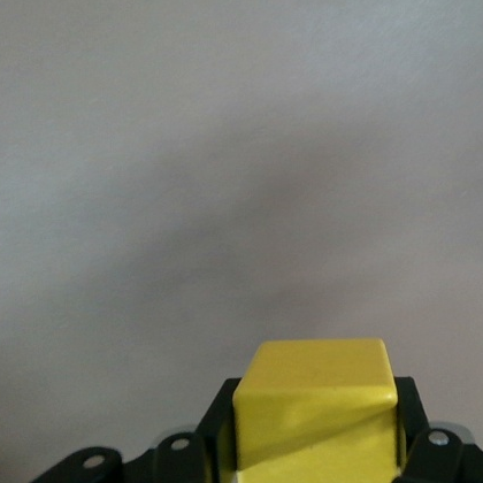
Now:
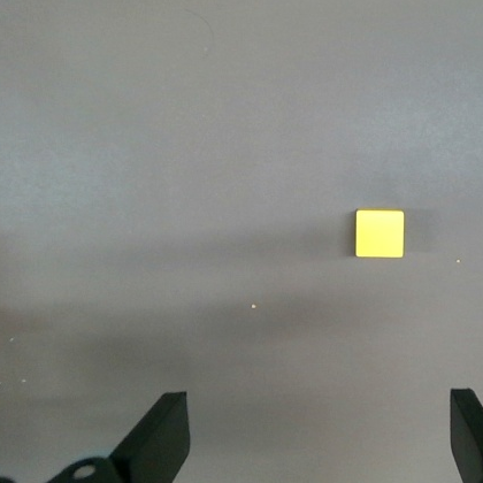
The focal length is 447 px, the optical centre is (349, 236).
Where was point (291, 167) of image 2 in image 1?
[275, 142]
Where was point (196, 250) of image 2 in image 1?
[174, 321]
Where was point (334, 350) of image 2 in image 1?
[431, 387]
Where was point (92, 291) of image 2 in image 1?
[50, 425]
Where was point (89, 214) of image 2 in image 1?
out of view
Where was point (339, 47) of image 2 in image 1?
out of view
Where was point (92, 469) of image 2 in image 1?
on the gripper
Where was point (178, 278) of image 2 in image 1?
[167, 368]
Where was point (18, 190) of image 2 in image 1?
out of view
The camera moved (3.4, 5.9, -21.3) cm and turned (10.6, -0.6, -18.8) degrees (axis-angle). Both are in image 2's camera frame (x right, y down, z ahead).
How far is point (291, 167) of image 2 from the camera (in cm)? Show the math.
Same point in image 1: (275, 142)
Lens distortion: small
Without the rotation = (275, 142) rotated by (-10.6, 0.6, 18.8) degrees = (302, 207)
Disparity in y = 207 - 167 = 40 px
Pixels from centre = 207 - 236 = -29 px
Depth = (focal length * move down - pixels from centre * move ahead) / disparity = (447 * 5.9 - (-29) * (-21.3)) / 40 = (2637.3 - 617.7) / 40 = 2019.6 / 40 = 50.5 cm
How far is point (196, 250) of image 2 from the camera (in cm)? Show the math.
Same point in image 1: (174, 321)
Lens distortion: small
Without the rotation = (174, 321) rotated by (-10.6, 0.6, 18.8) degrees = (140, 344)
Disparity in y = 344 - 250 = 94 px
Pixels from centre = 344 - 236 = 108 px
Depth = (focal length * move down - pixels from centre * move ahead) / disparity = (447 * 5.9 - 108 * (-21.3)) / 94 = (2637.3 - (-2300.4)) / 94 = 4937.7 / 94 = 52.5 cm
